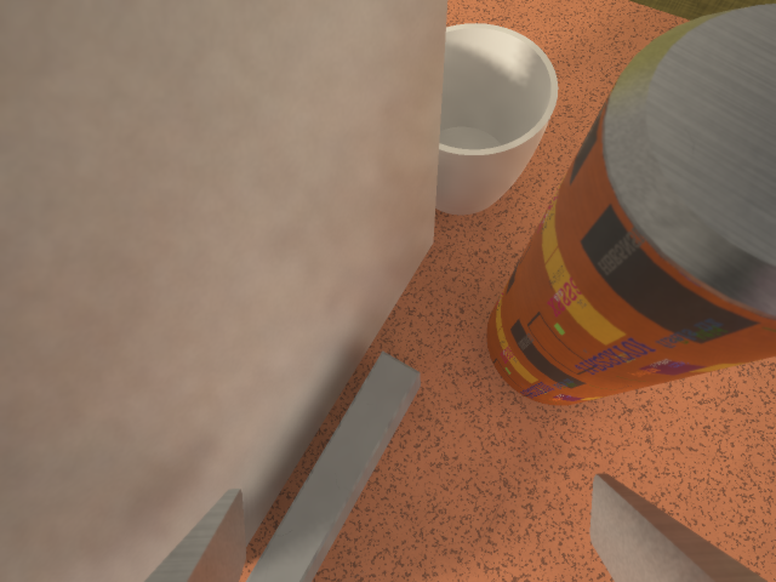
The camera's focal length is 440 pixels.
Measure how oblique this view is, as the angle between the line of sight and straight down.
~19 degrees

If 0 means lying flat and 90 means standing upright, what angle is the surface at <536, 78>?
~89 degrees

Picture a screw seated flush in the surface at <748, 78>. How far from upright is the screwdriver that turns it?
~0 degrees

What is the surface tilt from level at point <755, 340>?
~90 degrees

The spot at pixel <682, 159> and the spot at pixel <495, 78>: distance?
~5.8 inches

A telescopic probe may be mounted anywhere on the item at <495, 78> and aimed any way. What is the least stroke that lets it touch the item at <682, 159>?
~1.3 inches

